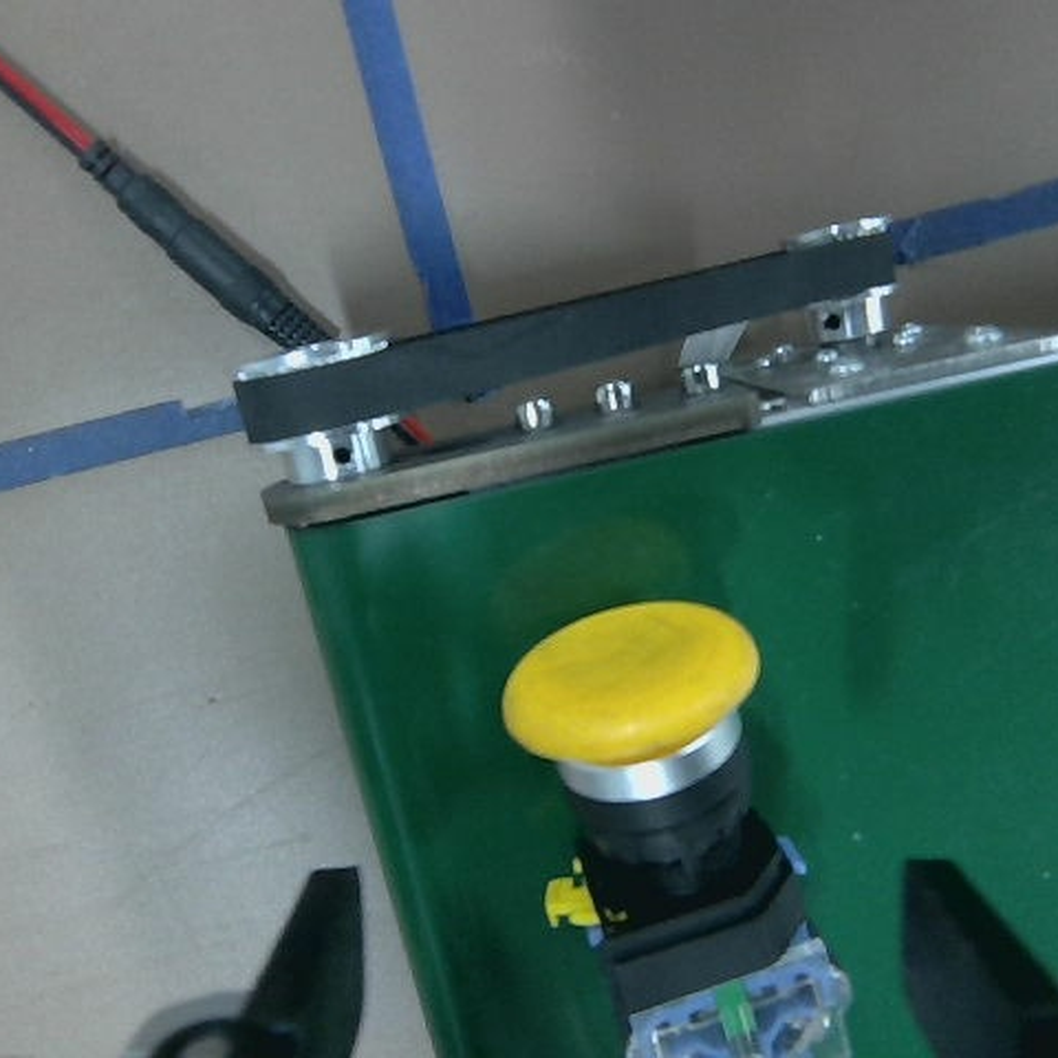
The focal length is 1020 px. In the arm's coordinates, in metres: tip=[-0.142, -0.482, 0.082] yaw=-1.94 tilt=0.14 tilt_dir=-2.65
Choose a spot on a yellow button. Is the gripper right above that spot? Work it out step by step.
Yellow button: at (635, 682)
Where the gripper would land: (620, 883)
Offset right in the image ≈ 0.003 m
Offset up in the image ≈ 0.034 m
Image right, in the arm's axes = (cos(yaw), sin(yaw)) = (cos(-1.94), sin(-1.94)) = (-0.361, -0.933)
Image up, in the arm's axes = (-sin(yaw), cos(yaw)) = (0.933, -0.361)
Move = offset right * image right + offset up * image up = 0.003 * (-0.361, -0.933) + 0.034 * (0.933, -0.361) = (0.031, -0.015) m
Target = tip + move = (-0.142, -0.482) + (0.031, -0.015) = (-0.111, -0.497) m
Length of the move = sqrt(0.031^2 + (-0.015)^2) = 0.034 m
Lined up (within 0.02 m)? 0.034 >= 0.02, so no
